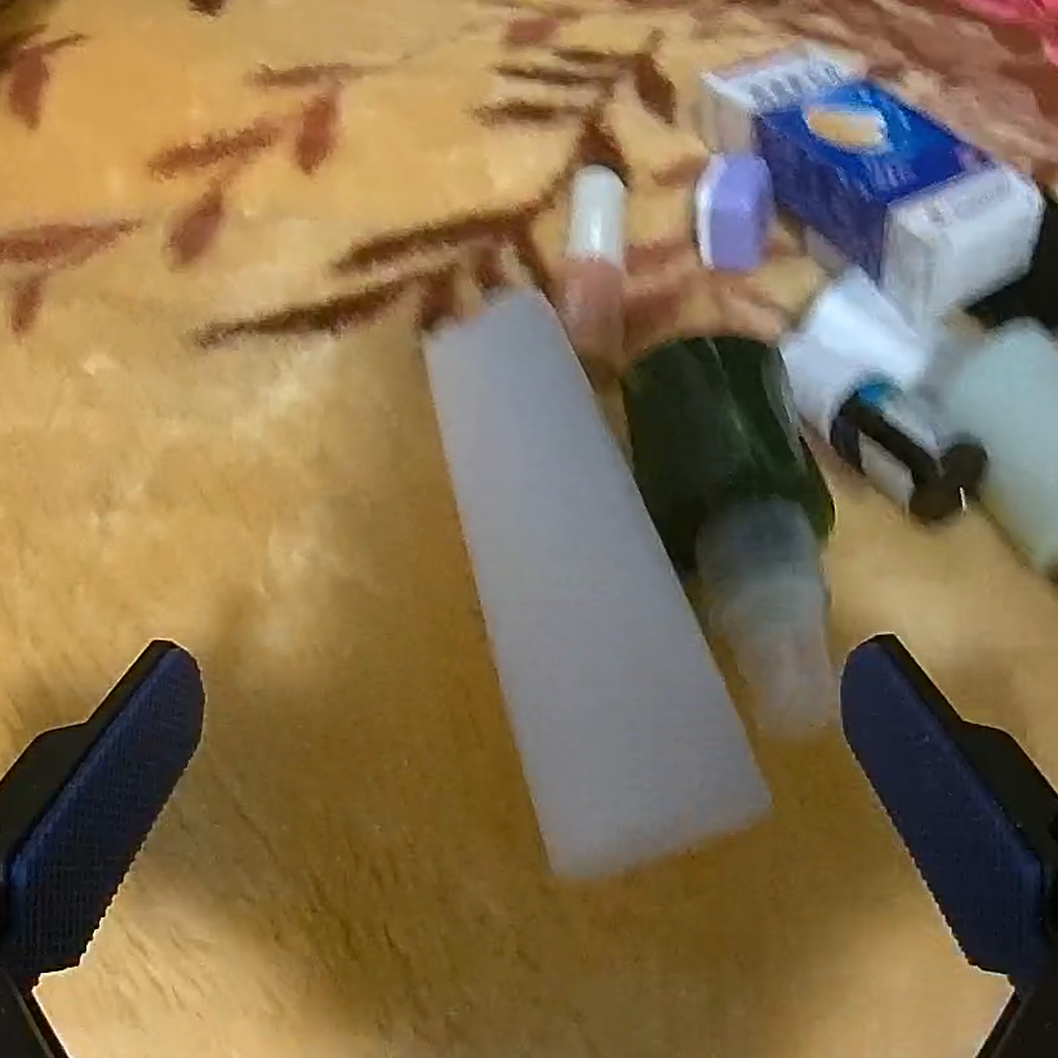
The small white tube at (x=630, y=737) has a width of 3.0 cm.
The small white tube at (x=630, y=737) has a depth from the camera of 10.1 cm.
